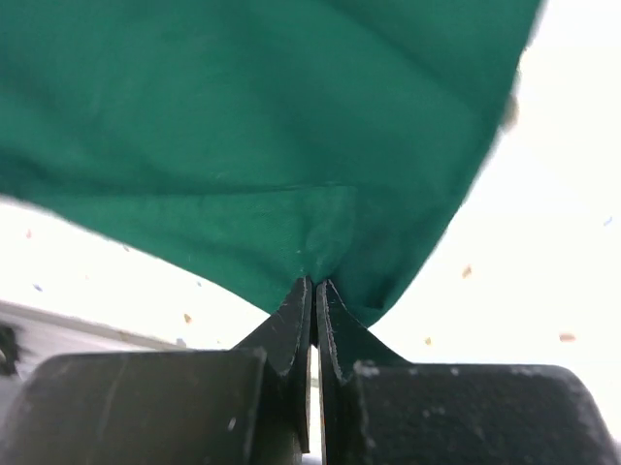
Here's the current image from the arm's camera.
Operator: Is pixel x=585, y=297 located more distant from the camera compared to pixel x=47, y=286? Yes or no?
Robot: no
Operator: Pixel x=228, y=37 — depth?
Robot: 247 millimeters
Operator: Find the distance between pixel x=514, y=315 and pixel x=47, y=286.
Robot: 456 millimeters
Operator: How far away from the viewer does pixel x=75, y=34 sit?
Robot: 264 millimeters
